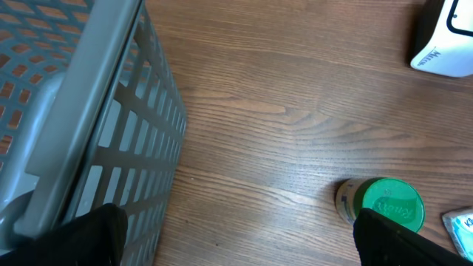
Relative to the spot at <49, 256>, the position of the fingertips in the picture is higher.
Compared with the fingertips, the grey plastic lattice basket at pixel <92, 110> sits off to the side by 50 mm left.
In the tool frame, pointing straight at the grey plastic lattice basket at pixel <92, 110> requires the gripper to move up.
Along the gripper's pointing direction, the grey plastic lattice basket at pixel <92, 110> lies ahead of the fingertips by 9 mm.
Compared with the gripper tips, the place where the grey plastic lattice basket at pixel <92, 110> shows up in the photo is higher.
